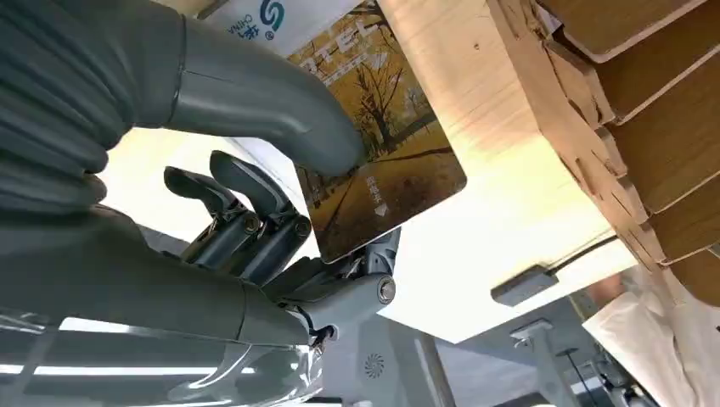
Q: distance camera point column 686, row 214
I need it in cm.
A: 15.9 cm
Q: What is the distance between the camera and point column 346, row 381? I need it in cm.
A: 150.5 cm
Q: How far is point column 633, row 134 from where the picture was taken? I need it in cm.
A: 16.3 cm
